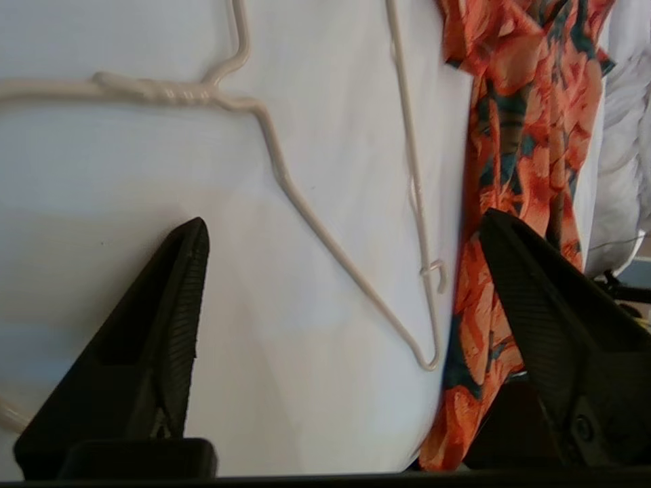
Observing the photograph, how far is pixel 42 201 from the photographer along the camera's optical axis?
90mm

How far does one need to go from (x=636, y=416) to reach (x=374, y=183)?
0.152 m

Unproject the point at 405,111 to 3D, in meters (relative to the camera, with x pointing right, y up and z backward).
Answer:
(0.042, 0.070, -0.234)

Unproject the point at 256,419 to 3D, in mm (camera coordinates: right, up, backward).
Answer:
(-24, -62, -153)

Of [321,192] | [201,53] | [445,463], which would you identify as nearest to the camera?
[201,53]

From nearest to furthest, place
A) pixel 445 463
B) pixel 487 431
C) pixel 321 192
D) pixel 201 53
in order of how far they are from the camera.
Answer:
pixel 201 53, pixel 321 192, pixel 445 463, pixel 487 431

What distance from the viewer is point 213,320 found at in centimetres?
13.3

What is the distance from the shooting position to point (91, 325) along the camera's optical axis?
4.02 inches

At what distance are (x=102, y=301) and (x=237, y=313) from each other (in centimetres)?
4.6

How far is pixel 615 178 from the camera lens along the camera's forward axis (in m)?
1.335

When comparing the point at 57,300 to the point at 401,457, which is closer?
the point at 57,300

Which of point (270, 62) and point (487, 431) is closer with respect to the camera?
point (270, 62)

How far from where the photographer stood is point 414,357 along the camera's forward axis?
0.272 meters

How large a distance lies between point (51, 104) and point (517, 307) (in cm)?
12.0

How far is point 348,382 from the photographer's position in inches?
8.13

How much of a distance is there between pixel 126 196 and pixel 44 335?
0.120 feet

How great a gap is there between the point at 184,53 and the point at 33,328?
7.8 cm

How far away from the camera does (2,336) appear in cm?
8.5

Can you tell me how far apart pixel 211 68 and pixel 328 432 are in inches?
6.09

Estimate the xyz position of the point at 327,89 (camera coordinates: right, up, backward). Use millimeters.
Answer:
(1, 62, -176)

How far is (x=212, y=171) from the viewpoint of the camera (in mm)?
129

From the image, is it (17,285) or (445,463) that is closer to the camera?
(17,285)

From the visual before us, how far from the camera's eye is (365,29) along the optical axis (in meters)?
0.197
